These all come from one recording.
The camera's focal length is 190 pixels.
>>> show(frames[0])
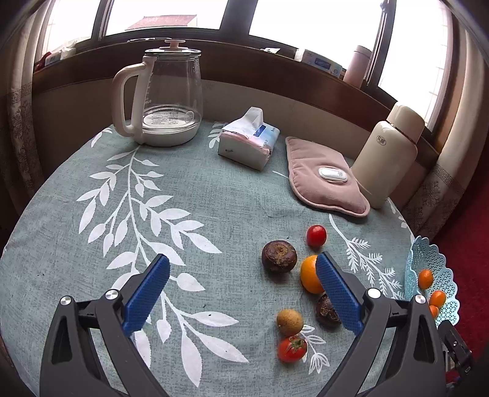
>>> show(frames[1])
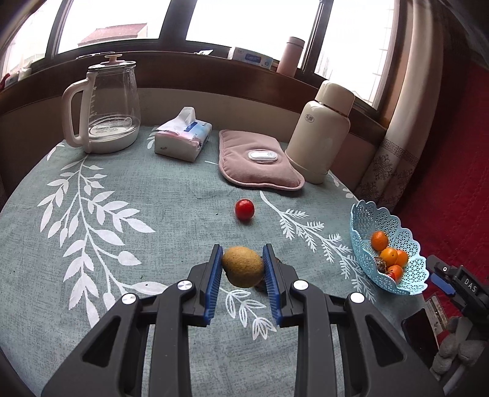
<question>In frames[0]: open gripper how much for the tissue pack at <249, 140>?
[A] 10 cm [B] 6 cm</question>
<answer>[A]</answer>
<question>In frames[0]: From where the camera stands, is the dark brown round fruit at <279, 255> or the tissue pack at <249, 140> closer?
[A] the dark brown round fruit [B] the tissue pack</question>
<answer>[A]</answer>
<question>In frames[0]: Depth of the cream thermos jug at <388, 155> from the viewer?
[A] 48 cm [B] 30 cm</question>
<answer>[B]</answer>
